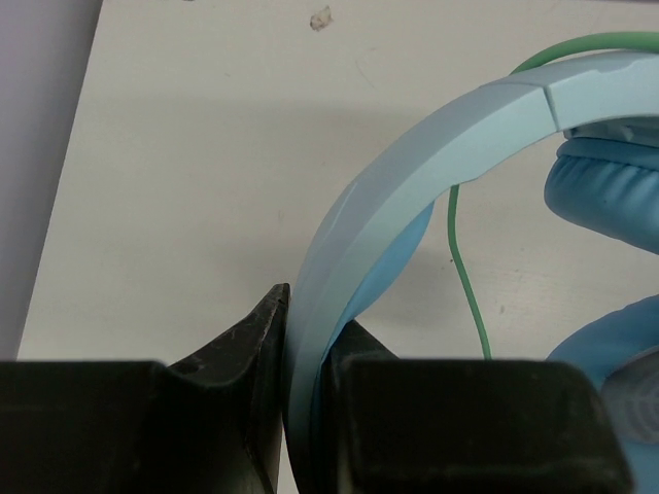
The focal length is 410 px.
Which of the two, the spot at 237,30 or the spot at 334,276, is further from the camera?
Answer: the spot at 237,30
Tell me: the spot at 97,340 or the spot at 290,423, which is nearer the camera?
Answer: the spot at 290,423
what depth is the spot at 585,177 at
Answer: 4.2in
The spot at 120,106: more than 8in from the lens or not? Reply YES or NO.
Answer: YES
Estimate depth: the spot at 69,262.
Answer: 17.2in
